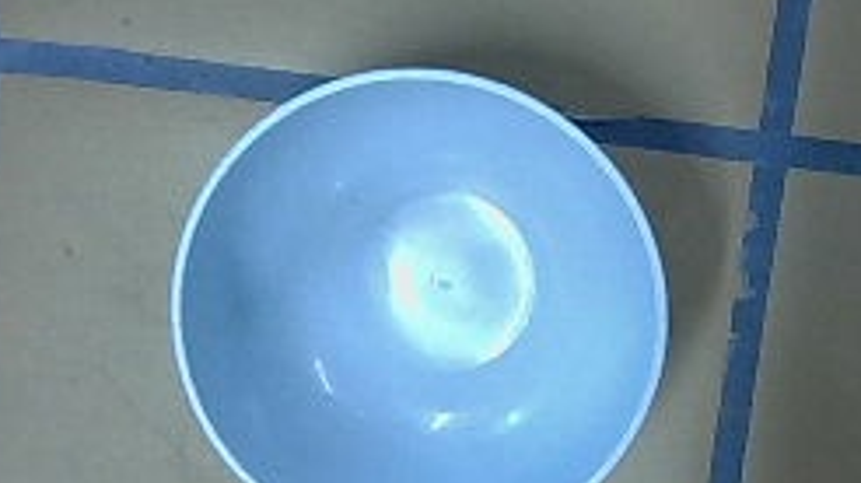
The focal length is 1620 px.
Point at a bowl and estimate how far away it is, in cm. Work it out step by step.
Pixel: (418, 278)
Edge pixels: (173, 313), (666, 313)
Size in pixels = 666 - 173 = 493 px
Real size ~ 13.5 cm
Distance = focal length * real size / size in pixels = 1620 * 13.5 / 493 = 44.4 cm
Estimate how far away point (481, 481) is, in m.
0.467
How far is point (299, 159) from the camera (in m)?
0.453
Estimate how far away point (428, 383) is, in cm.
49.0
